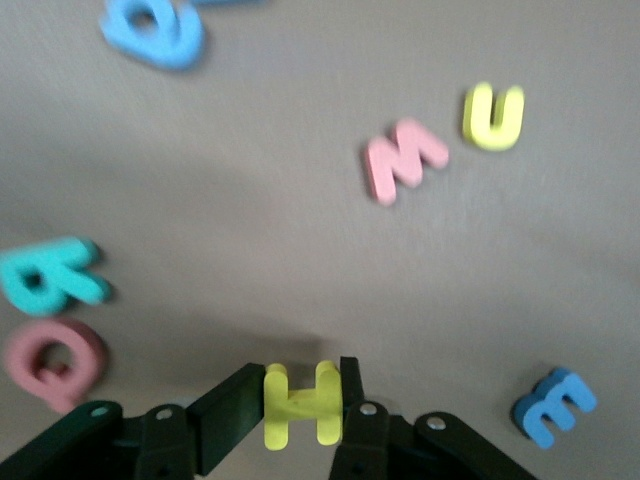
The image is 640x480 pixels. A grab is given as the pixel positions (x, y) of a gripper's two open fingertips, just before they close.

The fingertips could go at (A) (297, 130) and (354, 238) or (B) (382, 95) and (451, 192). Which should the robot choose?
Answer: B

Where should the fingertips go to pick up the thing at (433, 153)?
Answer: [[370, 110], [426, 202]]

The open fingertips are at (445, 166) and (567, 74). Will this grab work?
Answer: No

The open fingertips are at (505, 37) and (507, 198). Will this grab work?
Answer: Yes

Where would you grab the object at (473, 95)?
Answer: [[447, 117], [527, 123]]

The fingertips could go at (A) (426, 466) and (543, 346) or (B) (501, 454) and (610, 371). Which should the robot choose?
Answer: B

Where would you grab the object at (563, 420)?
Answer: [[526, 373], [576, 438]]

